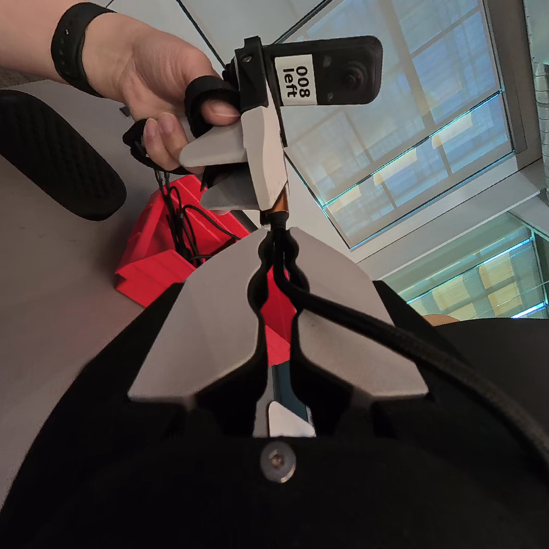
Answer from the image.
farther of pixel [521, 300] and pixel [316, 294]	Pixel [521, 300].
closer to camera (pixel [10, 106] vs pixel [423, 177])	Pixel [10, 106].
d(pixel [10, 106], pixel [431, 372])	0.50 m.
